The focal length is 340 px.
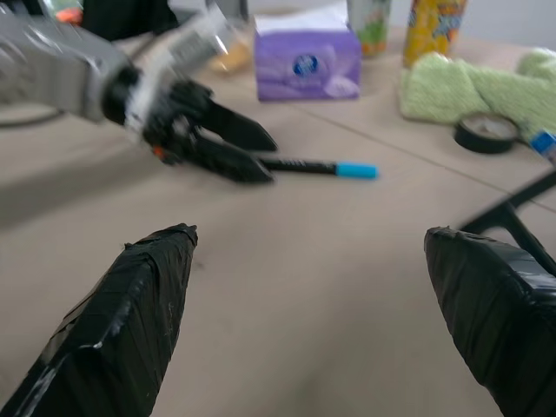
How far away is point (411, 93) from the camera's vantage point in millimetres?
334

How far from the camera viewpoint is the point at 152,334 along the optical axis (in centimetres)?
6.8

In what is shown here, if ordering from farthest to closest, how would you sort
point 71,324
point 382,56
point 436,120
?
1. point 382,56
2. point 436,120
3. point 71,324

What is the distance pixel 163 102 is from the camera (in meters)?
0.246

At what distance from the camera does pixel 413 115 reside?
33.8cm

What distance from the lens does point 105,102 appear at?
25.2 centimetres

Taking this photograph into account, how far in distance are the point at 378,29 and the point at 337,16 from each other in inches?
3.60

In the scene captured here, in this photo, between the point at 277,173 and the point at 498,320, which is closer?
the point at 498,320

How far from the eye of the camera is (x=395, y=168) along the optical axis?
0.289 metres

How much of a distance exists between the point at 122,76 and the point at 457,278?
25.9 centimetres

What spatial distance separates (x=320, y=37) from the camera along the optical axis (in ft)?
1.199

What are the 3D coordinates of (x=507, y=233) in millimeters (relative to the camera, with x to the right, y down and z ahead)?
(140, 16, 205)

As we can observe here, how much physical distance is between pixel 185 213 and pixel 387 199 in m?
0.151

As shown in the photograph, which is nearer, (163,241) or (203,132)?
(163,241)

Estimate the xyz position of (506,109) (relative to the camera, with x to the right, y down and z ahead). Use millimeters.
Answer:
(212, -90, 311)

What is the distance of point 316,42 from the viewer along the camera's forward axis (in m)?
0.359

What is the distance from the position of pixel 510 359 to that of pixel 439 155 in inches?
10.66

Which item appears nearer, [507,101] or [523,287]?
[523,287]

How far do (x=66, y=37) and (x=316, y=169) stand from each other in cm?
20.3

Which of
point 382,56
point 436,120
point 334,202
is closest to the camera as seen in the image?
point 334,202

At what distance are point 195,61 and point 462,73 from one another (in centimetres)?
25.9

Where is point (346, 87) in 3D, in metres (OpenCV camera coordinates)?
(0.077, -0.131, 0.374)

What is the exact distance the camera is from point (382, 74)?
435 millimetres
